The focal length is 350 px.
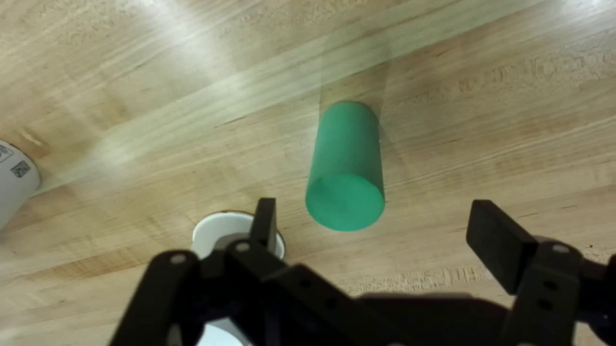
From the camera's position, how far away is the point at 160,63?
22.6cm

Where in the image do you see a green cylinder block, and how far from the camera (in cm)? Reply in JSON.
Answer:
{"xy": [344, 191], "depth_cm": 16.0}

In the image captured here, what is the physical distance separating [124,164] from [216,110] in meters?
0.099

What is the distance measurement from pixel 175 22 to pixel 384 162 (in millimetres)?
161

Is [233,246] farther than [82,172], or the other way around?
[82,172]

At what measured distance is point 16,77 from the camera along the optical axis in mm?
245

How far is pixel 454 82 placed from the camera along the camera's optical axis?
0.211m

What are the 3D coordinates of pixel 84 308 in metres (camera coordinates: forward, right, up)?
(0.422, -0.267, -0.162)

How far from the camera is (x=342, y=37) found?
0.204 meters

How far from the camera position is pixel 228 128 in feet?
0.816

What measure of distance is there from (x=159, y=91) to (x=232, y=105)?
5.0 cm

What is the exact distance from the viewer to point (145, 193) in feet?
0.974

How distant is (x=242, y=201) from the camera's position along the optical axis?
28.8 centimetres

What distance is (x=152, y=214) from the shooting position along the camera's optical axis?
310 millimetres

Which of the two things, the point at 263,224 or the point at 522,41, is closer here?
the point at 263,224

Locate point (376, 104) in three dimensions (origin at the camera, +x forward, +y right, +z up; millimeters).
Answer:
(225, 43, 44)

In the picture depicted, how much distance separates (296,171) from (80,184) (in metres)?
0.188

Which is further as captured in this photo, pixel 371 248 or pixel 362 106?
pixel 371 248
